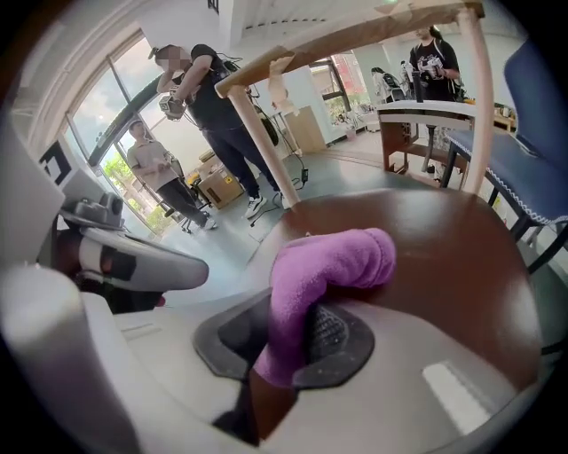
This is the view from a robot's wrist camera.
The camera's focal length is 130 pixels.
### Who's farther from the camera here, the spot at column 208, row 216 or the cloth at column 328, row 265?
the spot at column 208, row 216

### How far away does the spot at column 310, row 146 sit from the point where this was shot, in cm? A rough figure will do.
~243 centimetres

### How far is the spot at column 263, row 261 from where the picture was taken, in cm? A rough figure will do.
~20 centimetres

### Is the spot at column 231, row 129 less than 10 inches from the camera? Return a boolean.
false

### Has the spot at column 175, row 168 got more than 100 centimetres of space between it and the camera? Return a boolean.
true

